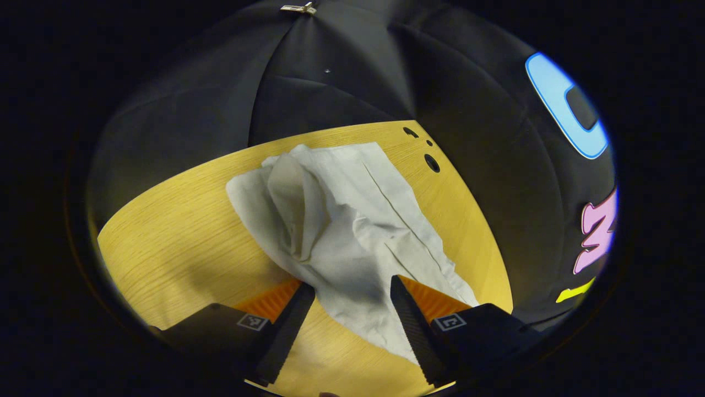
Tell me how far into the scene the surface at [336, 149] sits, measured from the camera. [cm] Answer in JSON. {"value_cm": 22.7}
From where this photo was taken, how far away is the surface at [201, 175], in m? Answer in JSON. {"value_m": 0.123}
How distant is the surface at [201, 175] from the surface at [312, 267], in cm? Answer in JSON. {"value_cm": 14.6}
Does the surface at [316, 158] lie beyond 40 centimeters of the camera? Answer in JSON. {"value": false}
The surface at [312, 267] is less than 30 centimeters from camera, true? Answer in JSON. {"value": true}
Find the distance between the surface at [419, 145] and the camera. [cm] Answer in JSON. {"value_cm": 42.0}
